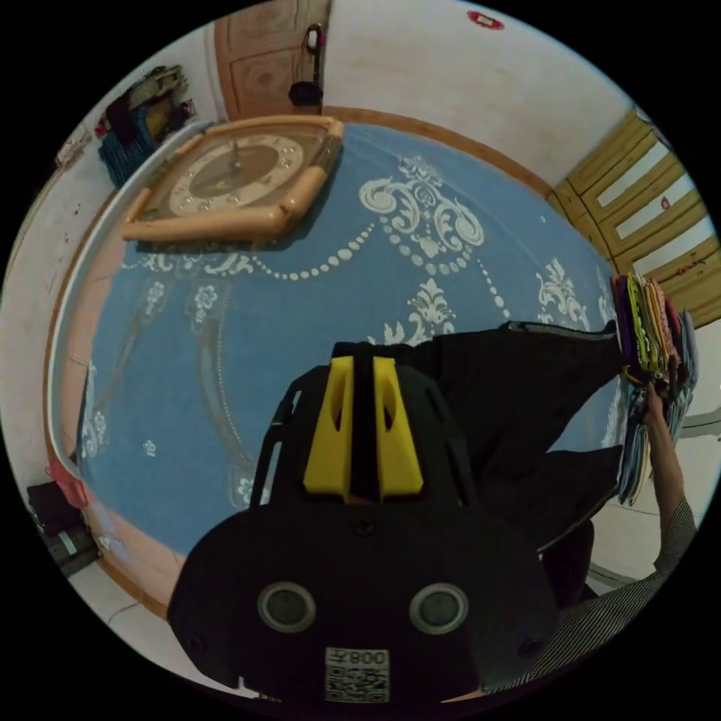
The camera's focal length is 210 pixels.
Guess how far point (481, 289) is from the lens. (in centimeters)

27.5 centimeters

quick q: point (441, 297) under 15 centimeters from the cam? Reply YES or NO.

NO

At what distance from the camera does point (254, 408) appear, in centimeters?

21.2 centimeters

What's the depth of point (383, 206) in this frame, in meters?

0.269 meters

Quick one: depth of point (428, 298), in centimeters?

26.0 centimeters

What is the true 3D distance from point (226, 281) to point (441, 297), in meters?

0.283 meters

